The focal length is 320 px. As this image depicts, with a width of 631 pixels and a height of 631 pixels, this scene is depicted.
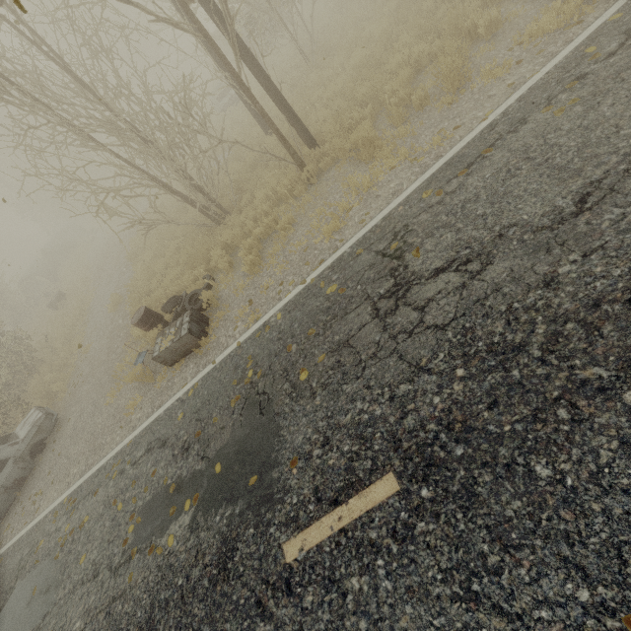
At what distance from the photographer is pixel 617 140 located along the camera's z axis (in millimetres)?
3502

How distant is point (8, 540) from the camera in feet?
26.6

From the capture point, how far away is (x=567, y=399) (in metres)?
2.63

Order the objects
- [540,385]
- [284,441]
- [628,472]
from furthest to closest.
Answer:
1. [284,441]
2. [540,385]
3. [628,472]

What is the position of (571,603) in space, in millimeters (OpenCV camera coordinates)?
(1709, 1926, 2107)

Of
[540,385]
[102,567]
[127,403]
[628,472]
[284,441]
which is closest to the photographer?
[628,472]

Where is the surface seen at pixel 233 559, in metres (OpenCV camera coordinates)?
(-0.98, 2.90, 3.75)

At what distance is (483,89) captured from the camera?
5.76m

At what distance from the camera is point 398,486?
307 centimetres

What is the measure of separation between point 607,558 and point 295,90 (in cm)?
1438

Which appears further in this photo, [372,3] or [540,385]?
[372,3]

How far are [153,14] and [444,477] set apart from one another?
8395 millimetres

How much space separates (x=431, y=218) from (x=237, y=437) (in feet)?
14.3

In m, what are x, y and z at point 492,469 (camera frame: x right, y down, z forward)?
(1.52, 1.32, 2.70)

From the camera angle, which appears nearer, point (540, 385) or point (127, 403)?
point (540, 385)

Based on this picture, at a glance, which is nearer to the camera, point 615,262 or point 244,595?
point 615,262

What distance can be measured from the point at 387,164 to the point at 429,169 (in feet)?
3.83

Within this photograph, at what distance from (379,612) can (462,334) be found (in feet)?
8.74

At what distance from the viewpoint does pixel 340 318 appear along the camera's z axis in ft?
15.5

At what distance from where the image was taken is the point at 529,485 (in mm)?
2514

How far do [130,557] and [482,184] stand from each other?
7544 millimetres

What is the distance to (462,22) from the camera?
269 inches

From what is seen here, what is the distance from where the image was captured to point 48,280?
28641 millimetres
